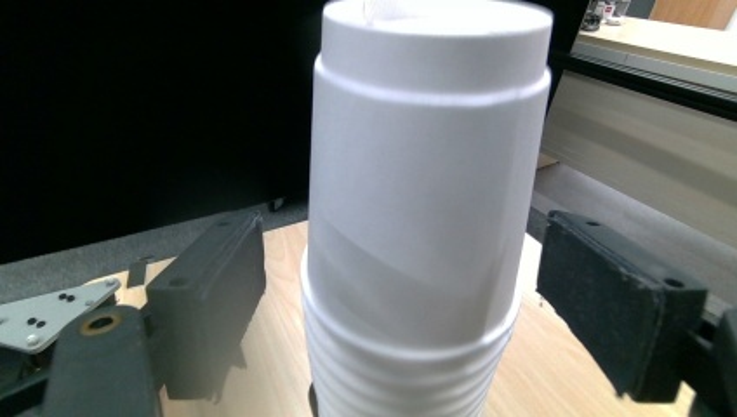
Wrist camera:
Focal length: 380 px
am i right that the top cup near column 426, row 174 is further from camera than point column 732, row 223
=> no
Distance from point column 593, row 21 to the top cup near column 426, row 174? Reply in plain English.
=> About 177 cm apart.
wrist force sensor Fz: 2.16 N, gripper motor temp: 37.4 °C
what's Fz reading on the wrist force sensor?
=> Fz is reading 2.16 N.
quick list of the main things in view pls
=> Stacked white cups, black gripper jaws, wooden tabletop
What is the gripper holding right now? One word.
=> Nothing
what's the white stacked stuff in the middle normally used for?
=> It's normally used for holding drinks.
